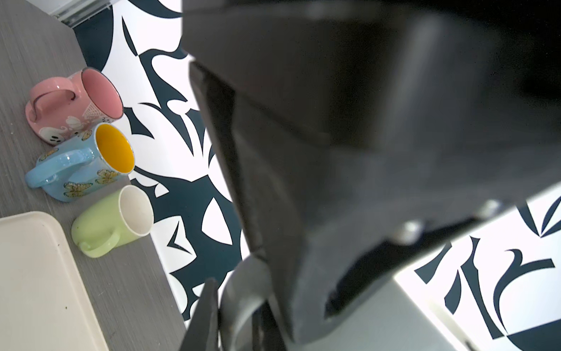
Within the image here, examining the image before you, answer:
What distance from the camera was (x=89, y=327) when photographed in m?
0.32

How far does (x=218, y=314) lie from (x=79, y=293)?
1.254ft

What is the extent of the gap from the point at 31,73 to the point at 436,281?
3.003 ft

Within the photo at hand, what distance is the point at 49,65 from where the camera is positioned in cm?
40.6

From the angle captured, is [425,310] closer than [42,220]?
Yes

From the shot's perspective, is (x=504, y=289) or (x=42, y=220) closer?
(x=42, y=220)

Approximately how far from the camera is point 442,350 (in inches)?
3.29

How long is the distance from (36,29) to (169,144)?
0.33 meters

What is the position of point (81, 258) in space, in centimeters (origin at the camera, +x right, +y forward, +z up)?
(-32.0, 34.8, -12.5)

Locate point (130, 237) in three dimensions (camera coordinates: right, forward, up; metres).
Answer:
(-0.234, 0.346, -0.090)

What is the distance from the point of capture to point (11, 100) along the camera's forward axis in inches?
12.23

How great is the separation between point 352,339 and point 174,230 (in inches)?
23.01

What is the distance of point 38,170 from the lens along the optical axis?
26.4 cm

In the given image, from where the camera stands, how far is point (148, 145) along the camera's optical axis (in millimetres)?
570

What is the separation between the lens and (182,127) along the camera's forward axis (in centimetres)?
57.5

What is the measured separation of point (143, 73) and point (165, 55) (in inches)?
2.81

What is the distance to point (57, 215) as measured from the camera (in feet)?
1.08

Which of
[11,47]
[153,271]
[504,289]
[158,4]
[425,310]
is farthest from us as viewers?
[504,289]

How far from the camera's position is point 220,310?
80 mm

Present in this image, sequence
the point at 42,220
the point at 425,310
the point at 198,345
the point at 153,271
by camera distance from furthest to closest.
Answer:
the point at 153,271, the point at 42,220, the point at 425,310, the point at 198,345

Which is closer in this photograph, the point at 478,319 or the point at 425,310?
the point at 425,310

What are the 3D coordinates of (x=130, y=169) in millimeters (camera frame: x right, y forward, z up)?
(-250, 366, 9)

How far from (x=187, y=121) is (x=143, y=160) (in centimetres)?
14.8
